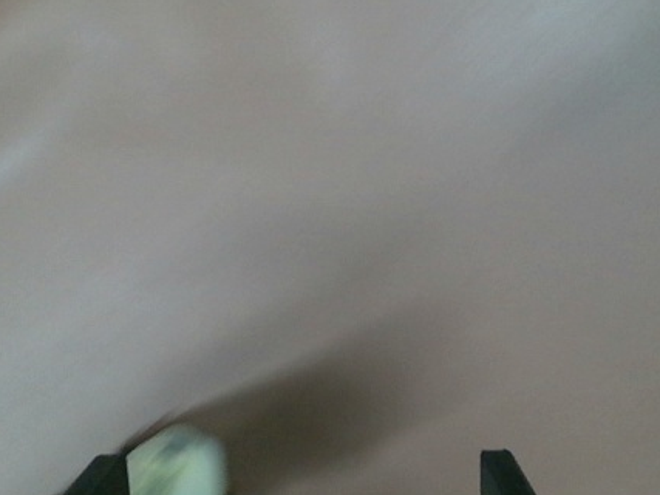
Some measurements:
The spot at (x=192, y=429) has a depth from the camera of 443 mm.
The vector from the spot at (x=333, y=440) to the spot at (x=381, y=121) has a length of 227 mm.
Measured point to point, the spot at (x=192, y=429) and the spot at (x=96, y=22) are 293 mm apart.
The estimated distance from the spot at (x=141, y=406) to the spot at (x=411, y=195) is 250 mm.
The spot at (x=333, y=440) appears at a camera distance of 432 mm.
